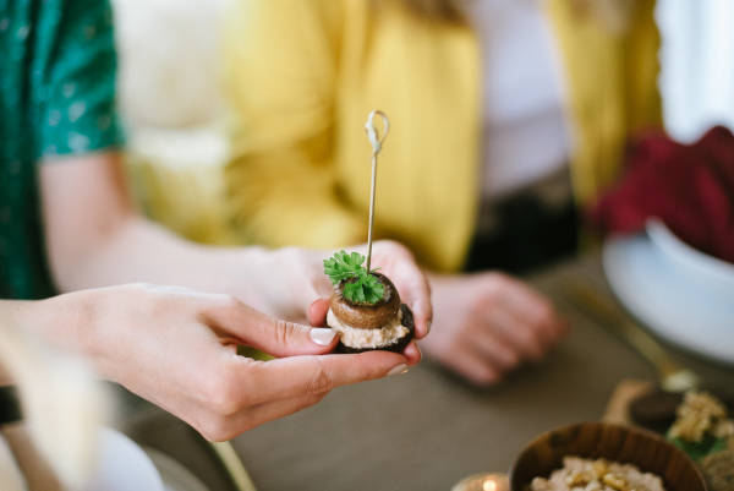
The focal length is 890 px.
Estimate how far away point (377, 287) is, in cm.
39.6
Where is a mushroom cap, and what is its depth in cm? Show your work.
Pixel: (367, 310)
Endpoints: (334, 314), (399, 301)
Size in the image = sqrt((399 - 334)^2 + (314 - 301)^2) = 66 px
True size: about 2.9 cm
Distance from the camera = focal length * true size / size in the image = 890 * 2.9 / 66 = 39.1 cm
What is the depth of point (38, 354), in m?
0.353
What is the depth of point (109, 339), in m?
0.369
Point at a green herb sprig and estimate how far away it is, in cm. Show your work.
Pixel: (360, 276)
Endpoints: (329, 257), (379, 300)
Size in the image = sqrt((379 - 329)^2 + (300 - 257)^2) = 66 px
True size: about 2.9 cm
Distance from the camera = focal length * true size / size in the image = 890 * 2.9 / 66 = 39.1 cm
